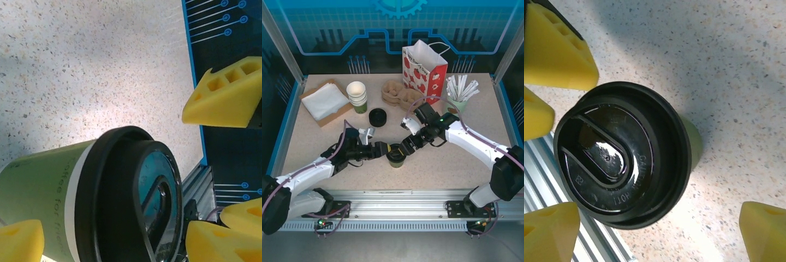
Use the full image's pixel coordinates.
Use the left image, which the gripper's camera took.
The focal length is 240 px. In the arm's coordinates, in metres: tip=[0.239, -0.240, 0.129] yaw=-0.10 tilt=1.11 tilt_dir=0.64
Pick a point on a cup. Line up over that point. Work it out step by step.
Cup: pixel (48, 194)
Where the gripper would land: (114, 232)
Error right in the image ≈ -0.002 m
Error up in the image ≈ 0.014 m
Image right, in the arm's axes = (cos(yaw), sin(yaw)) = (cos(-0.10), sin(-0.10)) = (0.995, -0.100)
Image up, in the arm's axes = (-sin(yaw), cos(yaw)) = (0.100, 0.995)
Move = error right × image right + error up × image up = -0.002 × (0.995, -0.100) + 0.014 × (0.100, 0.995) = (-0.001, 0.014) m
Target = tip + move = (0.239, -0.240) + (-0.001, 0.014) = (0.238, -0.226) m
Length of the move = √((-0.001)² + 0.014²) = 0.014 m
Lined up before moving (within 0.02 m)? 0.014 < 0.02, so yes
